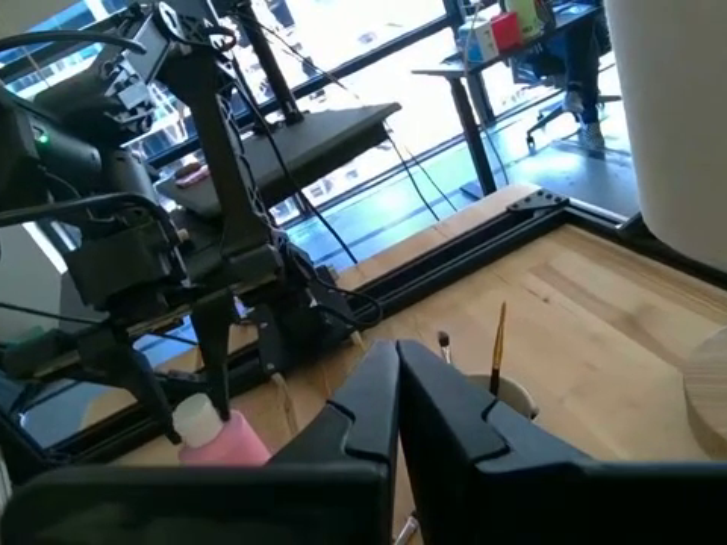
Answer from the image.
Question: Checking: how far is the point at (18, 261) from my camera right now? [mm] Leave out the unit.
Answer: 3009

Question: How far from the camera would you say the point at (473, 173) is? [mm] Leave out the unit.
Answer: 3159

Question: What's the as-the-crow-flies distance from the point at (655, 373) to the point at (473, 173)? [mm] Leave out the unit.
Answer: 2897

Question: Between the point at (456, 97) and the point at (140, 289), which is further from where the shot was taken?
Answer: point at (456, 97)

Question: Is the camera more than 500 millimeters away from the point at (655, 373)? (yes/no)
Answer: No

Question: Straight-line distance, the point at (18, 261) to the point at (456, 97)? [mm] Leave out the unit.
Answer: 2790

